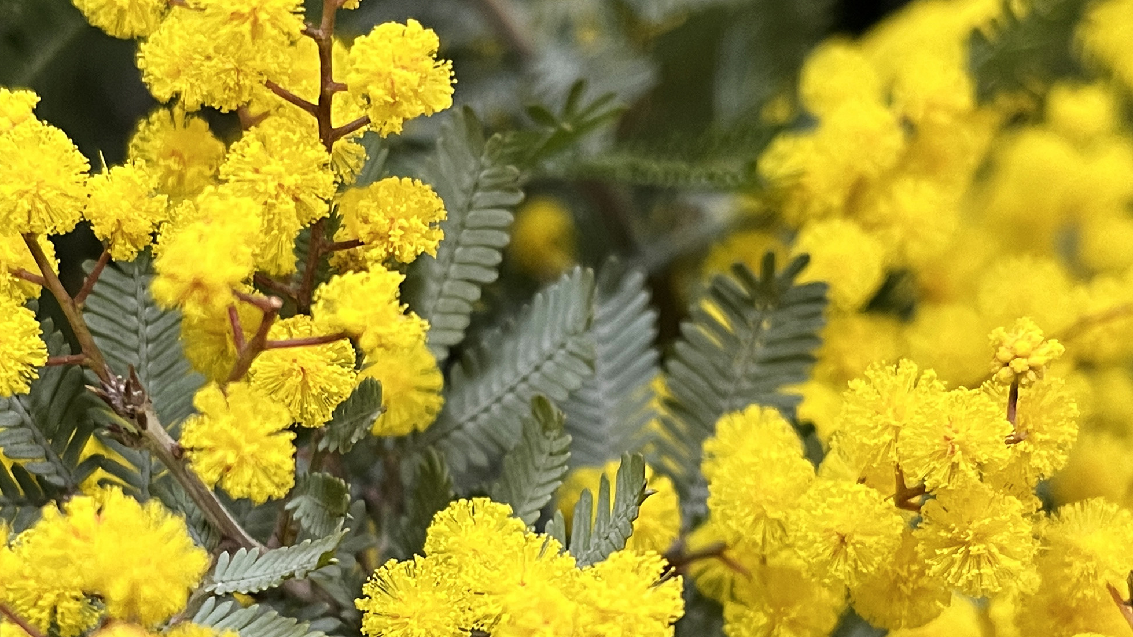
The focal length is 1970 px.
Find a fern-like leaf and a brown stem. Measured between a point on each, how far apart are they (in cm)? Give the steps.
Fern-like leaf: at (467, 228), depth ≈ 13.2 cm
Brown stem: at (69, 310), depth ≈ 11.1 cm
Offset across the image ≈ 2.4 cm
Depth offset = 13.2 − 11.1 = 2.1 cm
Distance = √(offset across the image² + depth offset²) = √(2.4² + 2.1²) = 3.2 cm
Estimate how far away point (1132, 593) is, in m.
0.12
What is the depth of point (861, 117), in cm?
14.8
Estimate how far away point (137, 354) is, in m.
0.13
